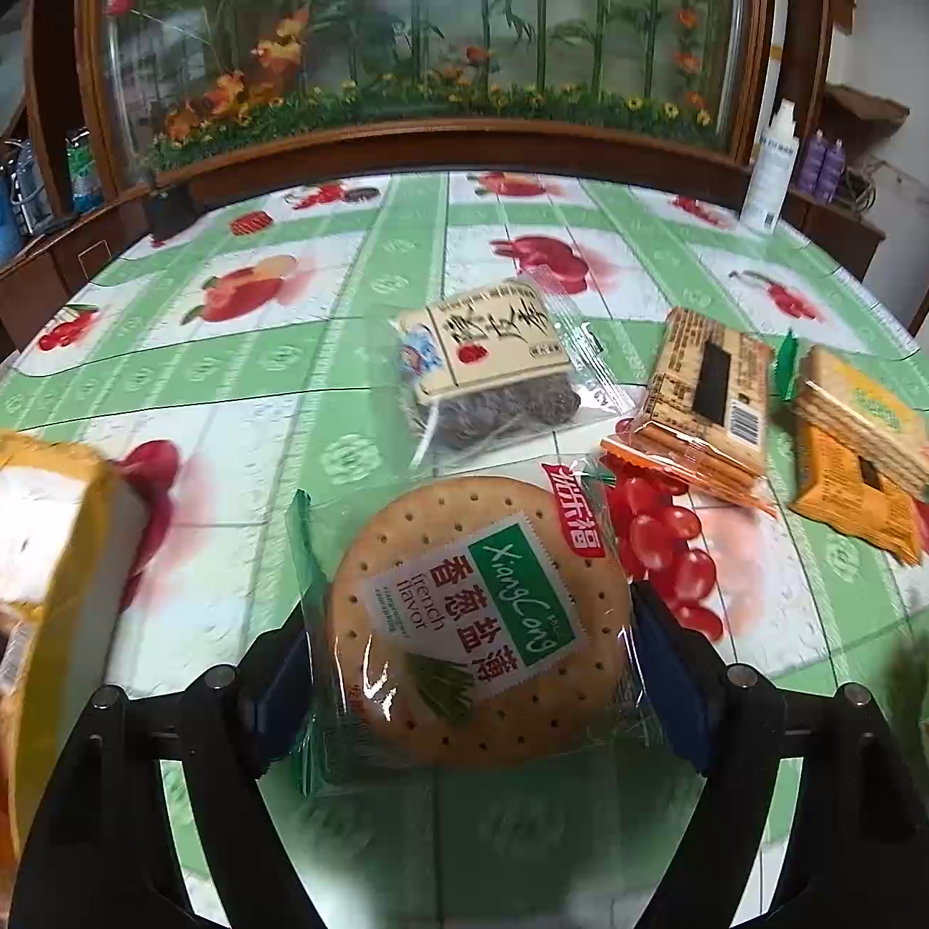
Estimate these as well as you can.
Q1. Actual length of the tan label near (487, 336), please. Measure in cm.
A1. 5.6

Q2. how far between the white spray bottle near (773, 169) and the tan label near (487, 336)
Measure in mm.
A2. 449

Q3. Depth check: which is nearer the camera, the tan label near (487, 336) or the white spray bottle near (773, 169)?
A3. tan label

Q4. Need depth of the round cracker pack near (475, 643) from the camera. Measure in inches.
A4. 3.5

